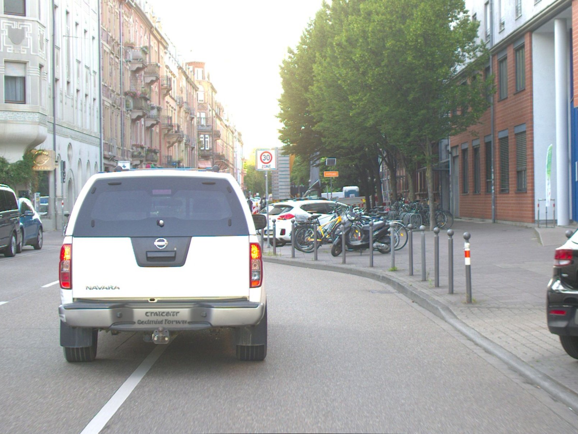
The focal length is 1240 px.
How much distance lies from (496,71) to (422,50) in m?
11.7

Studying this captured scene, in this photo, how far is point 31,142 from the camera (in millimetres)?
52162

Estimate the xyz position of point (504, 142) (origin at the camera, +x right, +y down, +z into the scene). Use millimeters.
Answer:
(9064, -3101, 51906)

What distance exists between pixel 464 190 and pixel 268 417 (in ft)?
192

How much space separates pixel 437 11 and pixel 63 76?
2229cm

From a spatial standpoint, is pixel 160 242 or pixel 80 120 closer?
pixel 160 242

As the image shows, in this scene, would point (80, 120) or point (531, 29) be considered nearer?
point (531, 29)

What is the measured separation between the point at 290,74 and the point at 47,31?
21.0 m

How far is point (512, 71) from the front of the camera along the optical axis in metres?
51.3

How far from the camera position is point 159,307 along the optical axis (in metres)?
10.2

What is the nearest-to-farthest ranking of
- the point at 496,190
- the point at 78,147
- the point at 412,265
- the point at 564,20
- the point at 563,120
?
the point at 412,265 → the point at 564,20 → the point at 563,120 → the point at 496,190 → the point at 78,147

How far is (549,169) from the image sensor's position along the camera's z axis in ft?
146

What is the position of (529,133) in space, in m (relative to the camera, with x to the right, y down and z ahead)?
(9.25, -3.17, 47.57)

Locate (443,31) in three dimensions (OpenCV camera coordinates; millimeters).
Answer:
(5465, -6524, 43794)

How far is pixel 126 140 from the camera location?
77701 mm

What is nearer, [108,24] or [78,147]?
[78,147]

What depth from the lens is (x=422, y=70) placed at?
44204 millimetres

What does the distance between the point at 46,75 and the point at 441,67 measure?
1677 cm

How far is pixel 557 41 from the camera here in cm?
4442

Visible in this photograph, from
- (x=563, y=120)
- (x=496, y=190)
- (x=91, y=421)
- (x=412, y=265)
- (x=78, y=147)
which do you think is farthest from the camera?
(x=78, y=147)

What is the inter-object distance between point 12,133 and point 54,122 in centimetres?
245

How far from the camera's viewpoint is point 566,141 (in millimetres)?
44460

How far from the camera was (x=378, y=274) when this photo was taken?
81.5 ft
